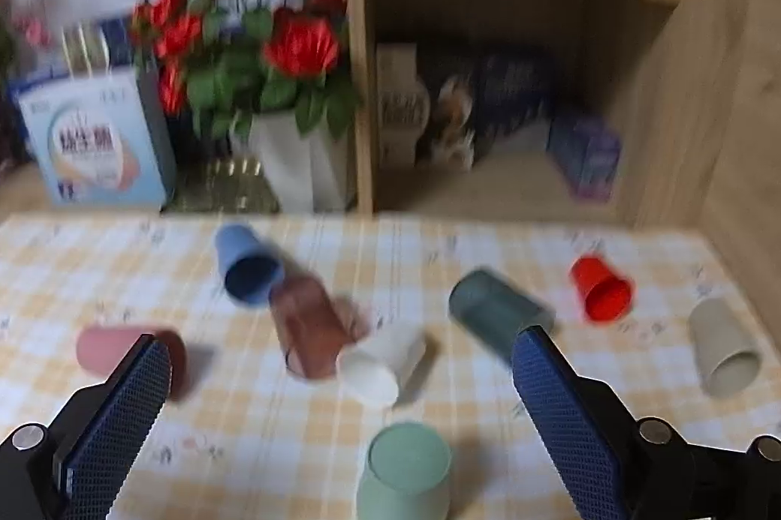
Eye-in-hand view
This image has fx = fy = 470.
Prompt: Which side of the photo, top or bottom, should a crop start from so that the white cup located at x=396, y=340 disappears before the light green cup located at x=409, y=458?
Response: Top

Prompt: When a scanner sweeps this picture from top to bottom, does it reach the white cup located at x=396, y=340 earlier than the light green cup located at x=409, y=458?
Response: Yes

